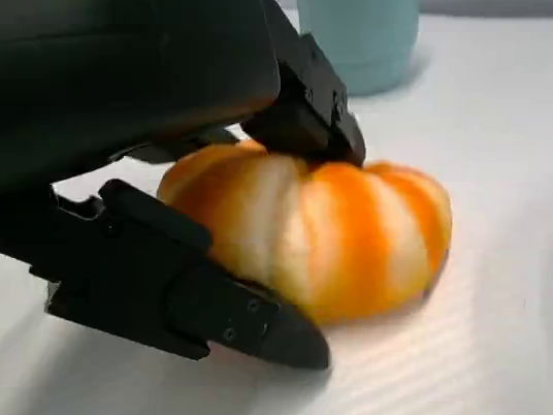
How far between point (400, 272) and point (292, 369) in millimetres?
47

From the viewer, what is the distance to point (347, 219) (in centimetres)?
12.5

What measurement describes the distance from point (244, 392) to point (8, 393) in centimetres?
8.5

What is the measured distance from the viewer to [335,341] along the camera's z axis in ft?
0.449

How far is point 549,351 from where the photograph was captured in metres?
0.122

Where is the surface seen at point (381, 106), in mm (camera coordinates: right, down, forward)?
(66, -63, 254)

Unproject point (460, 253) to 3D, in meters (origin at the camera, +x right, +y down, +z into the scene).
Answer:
(0.072, 0.018, 0.156)

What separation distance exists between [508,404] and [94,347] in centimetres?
13.9

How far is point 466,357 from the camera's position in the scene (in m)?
0.125

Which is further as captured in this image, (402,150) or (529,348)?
(402,150)

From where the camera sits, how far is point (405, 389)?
120 mm

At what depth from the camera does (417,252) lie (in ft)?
0.435

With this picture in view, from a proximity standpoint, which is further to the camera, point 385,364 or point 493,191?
point 493,191

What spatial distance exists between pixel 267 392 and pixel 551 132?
19.3cm

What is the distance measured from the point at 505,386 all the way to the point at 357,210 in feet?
0.221

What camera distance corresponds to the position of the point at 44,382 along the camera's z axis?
14.4 centimetres

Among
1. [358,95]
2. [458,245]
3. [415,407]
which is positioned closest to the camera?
[415,407]

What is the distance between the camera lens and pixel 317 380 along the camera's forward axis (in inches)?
5.02

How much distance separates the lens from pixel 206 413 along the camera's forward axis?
125mm

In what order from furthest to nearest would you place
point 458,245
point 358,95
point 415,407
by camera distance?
point 358,95
point 458,245
point 415,407

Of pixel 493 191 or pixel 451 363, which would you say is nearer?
pixel 451 363

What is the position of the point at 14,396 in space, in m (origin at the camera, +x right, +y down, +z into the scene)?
(-0.090, 0.066, 0.141)
